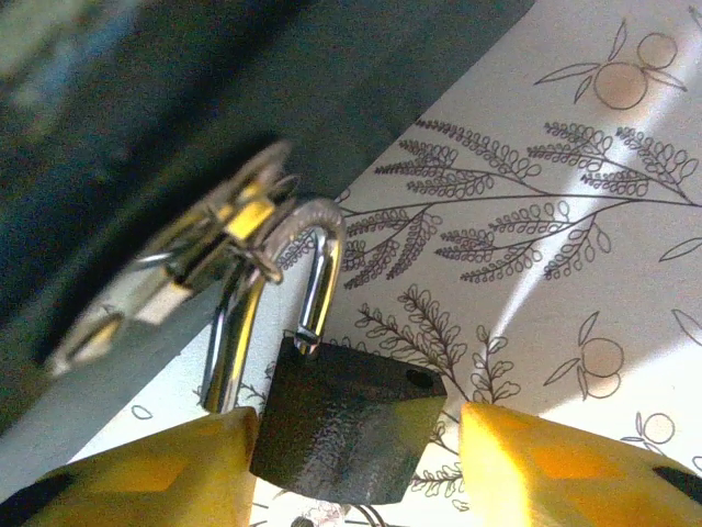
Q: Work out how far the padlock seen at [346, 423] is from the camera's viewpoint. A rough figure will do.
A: Roughly 7 cm
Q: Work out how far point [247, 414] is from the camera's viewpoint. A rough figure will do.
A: Roughly 9 cm
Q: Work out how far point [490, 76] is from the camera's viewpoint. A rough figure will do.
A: Roughly 9 cm
